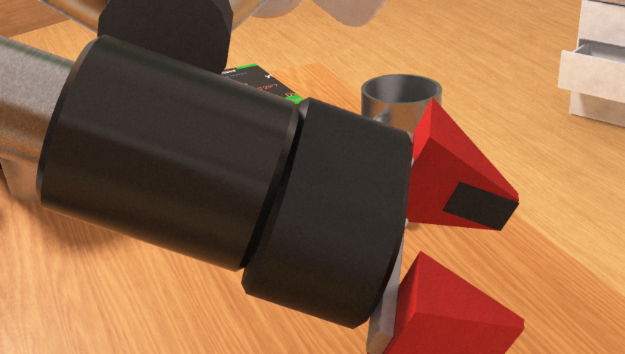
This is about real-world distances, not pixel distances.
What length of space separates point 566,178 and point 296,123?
216.4 centimetres

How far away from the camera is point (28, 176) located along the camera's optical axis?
72.5 cm

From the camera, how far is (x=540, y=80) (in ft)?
9.817

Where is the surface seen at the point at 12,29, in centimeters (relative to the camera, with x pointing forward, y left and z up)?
(358.4, 123.0, 60.7)

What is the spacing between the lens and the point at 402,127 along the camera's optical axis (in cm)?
71.9

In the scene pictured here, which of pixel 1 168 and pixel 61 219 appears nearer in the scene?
pixel 61 219

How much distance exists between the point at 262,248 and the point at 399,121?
44.1cm

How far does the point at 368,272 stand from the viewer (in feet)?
0.958

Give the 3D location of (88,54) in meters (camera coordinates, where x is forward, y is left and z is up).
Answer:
(0.296, 0.076, 0.041)

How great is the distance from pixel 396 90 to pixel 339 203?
491 mm

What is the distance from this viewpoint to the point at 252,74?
0.956 m

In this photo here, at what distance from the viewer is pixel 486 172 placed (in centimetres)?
35.1

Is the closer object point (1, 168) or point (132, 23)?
point (132, 23)

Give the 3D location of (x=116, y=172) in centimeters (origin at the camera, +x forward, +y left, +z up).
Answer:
(29.1, 6.5, 0.1)

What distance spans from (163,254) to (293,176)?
1.251 ft

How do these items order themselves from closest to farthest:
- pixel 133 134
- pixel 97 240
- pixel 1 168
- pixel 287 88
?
pixel 133 134
pixel 97 240
pixel 1 168
pixel 287 88

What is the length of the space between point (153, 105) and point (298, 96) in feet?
1.985

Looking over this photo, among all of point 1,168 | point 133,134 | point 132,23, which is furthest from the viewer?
point 1,168

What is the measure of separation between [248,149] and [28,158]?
80 mm

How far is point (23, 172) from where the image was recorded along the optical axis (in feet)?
2.372

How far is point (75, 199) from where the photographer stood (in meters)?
0.299

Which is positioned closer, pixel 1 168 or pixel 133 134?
pixel 133 134

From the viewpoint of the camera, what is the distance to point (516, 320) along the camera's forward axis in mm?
304
